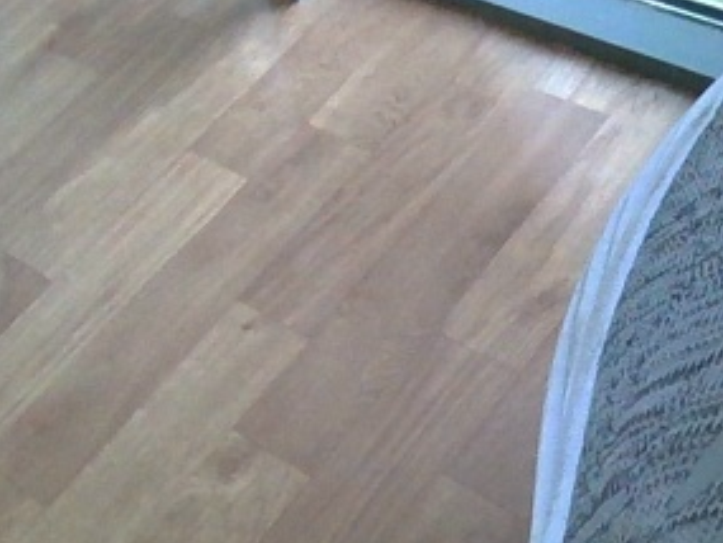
Identify the one closer to the camera: the point at (247, 176) or the point at (620, 432).
the point at (620, 432)

Is the point at (369, 145) nearer to the camera than the point at (1, 74), or the other way round?
the point at (369, 145)

Say the depth of the point at (640, 102). I need it in centimetres. No need to be exact.
110 centimeters

Range to the point at (404, 211)? I need it in centimetres. No need to be exact.
111 centimeters

Checking: how far is the point at (21, 320) from my camera right now? I need it in centimetres. No need to be exact.
118 centimeters

